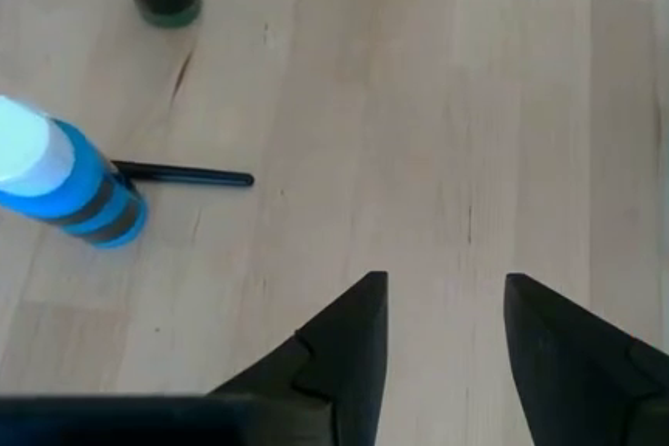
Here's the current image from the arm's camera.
Prompt: In gripper-forward terms, how far away is the blue bottle at [16, 149] from the tips? I need it in m. Return JSON.
Response: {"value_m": 0.048}

Prompt: What up/down adjustment of the end effector, in its own frame, centers it on the blue bottle at [16, 149]? I need it in m. Return JSON. Count up as positive.
Response: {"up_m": 0.021}

Prompt: To get my fingers lined up with the blue bottle at [16, 149], which way and how far do I move sideways? I need it in m. Return JSON. Use signs: + is right.
Response: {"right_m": -0.125}

